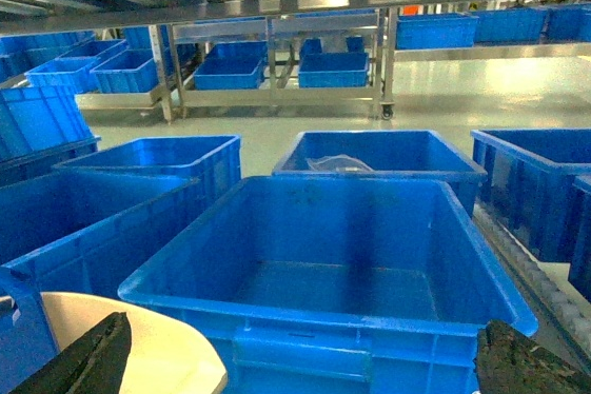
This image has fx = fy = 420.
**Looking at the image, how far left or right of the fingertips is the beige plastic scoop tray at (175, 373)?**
Approximately 68 mm left.

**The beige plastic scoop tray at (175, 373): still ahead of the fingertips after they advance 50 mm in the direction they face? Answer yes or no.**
yes

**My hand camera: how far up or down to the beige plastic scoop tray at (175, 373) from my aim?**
Nudge it 151 mm down.

